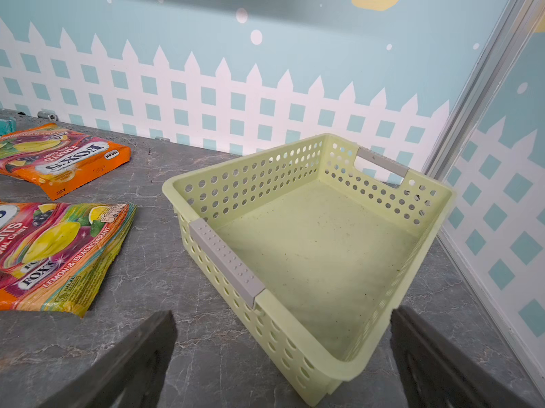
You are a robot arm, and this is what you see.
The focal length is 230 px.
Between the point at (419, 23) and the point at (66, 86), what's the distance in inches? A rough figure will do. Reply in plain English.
Looks like 27 in.

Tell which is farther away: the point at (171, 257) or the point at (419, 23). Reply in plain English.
The point at (419, 23) is the farther one.

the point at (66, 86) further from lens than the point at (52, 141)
Yes.

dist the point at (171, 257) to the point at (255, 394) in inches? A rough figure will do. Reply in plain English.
It's about 6 in.

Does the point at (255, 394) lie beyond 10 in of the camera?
No.

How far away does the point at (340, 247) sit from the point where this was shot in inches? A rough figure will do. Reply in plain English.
About 12 in.

